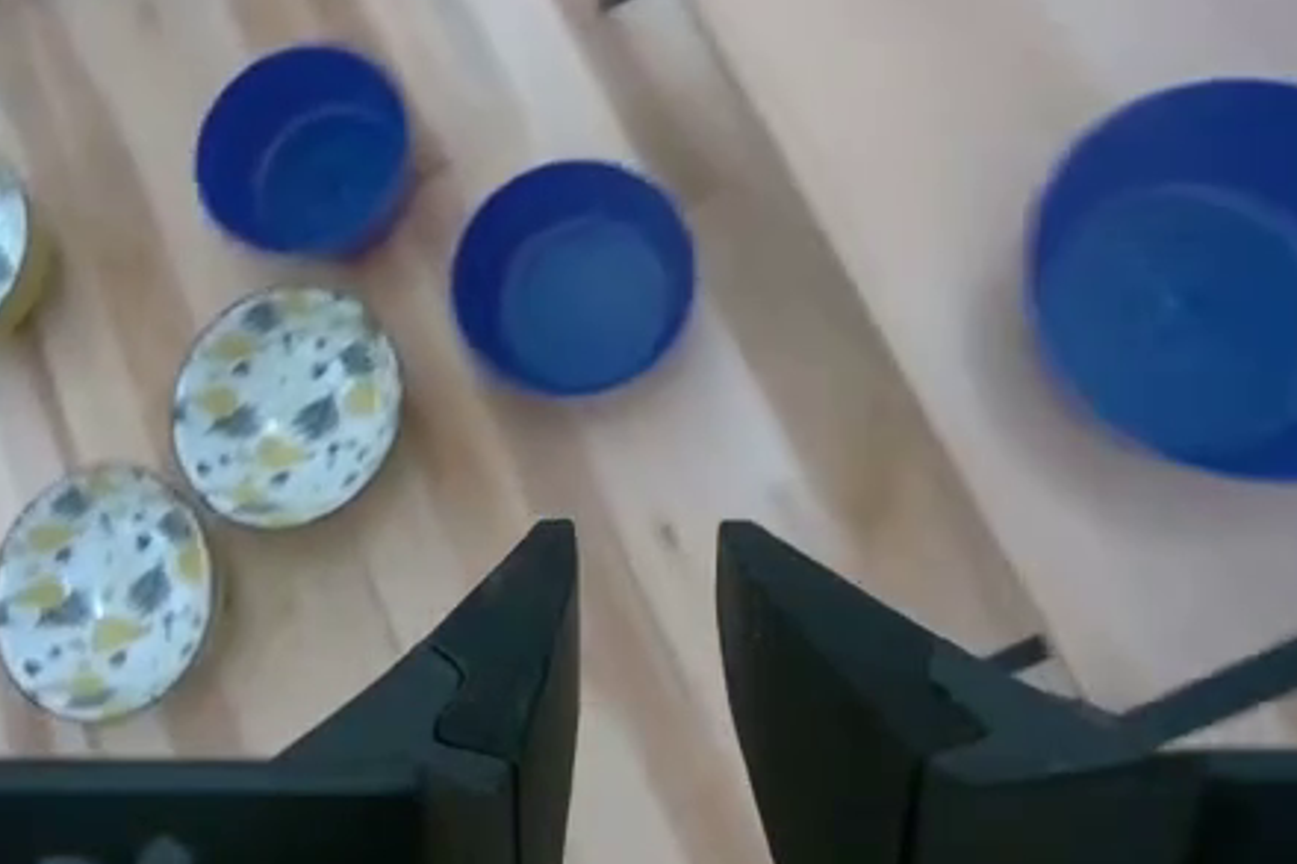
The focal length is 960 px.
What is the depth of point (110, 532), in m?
0.499
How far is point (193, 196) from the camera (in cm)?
56.9
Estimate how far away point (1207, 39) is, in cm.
33.0
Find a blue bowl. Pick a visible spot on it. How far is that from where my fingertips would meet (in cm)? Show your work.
Where the fingertips would meet: at (646, 553), depth: about 10.9 cm
Blue bowl: at (573, 260), depth: about 51.4 cm
Ahead = object depth - fingertip depth = 51.4 - 10.9 = 40.5 cm
Right of the fingertips: about 0.0 cm
Down from the fingertips: about -8.8 cm
Distance = sqrt(ahead^2 + right^2 + down^2) = sqrt(40.5^2 + 0.0^2 + (-8.8)^2) = 41.4 cm
